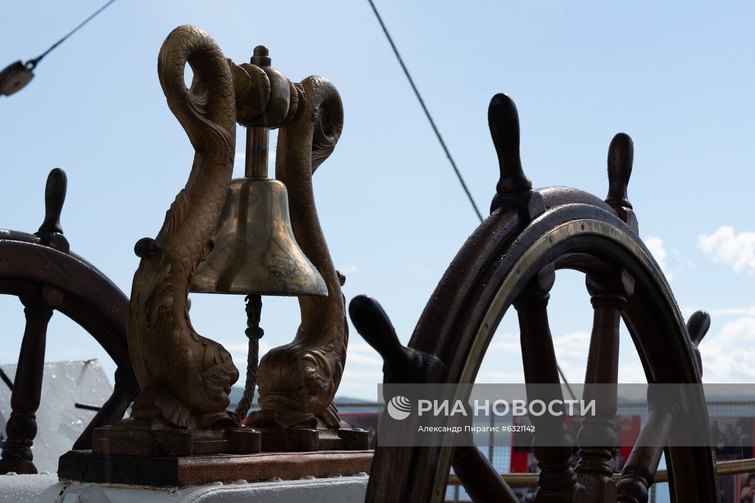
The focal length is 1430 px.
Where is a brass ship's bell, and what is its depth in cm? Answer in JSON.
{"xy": [258, 237], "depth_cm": 239.2}
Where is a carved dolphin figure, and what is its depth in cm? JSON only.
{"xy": [182, 246], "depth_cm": 225.1}
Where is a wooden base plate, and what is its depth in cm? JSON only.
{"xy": [209, 466], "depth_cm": 215.0}
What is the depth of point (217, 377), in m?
2.262
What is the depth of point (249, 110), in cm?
244.8
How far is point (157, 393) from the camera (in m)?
2.218
